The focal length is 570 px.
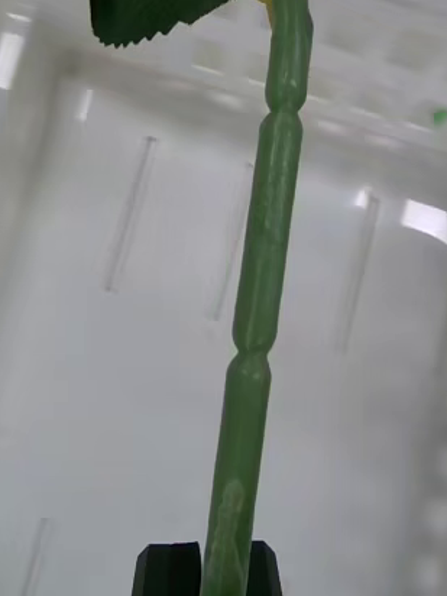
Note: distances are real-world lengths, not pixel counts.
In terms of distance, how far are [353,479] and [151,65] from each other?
8.40 inches

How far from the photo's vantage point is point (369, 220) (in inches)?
10.66

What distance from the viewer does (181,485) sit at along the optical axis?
25.6 centimetres

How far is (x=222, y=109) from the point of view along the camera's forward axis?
10.48 inches

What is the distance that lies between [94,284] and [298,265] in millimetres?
95

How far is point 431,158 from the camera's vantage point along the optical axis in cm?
27.4

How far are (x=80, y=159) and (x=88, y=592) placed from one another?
195 millimetres

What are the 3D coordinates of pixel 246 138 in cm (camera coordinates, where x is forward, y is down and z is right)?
(26.7, -7.6, 1.1)

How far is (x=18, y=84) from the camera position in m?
0.262

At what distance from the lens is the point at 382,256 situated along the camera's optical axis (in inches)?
10.66

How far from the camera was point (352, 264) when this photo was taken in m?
0.269

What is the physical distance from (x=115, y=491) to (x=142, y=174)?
0.145 m

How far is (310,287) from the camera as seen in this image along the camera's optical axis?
267 millimetres

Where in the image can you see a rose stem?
(250, 346)

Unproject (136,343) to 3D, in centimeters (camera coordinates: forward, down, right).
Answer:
(25.9, 2.1, -4.0)
